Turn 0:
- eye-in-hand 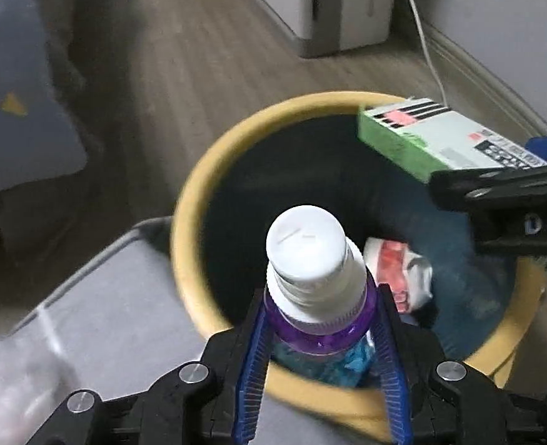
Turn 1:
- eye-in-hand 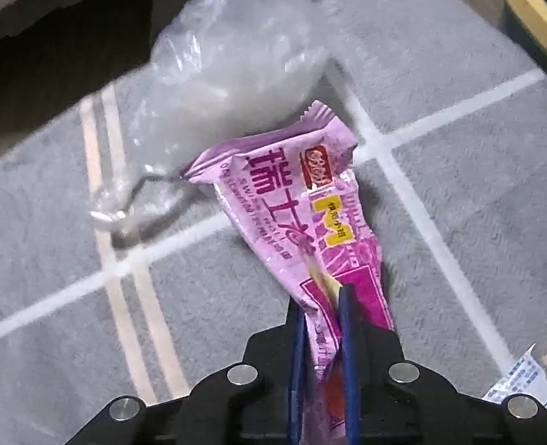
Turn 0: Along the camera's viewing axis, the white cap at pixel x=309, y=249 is 0.087 m out.
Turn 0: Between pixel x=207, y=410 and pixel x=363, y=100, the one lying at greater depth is pixel x=363, y=100.
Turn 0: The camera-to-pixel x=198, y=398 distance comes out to 0.075 m.
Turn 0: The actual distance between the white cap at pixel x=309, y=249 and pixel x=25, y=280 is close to 0.627 m.
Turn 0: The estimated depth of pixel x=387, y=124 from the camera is 0.178 m.
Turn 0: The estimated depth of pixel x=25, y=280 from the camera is 0.540 m.
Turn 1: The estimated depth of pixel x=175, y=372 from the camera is 0.140 m.
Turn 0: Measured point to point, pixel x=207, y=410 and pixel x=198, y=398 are 0.003 m apart.
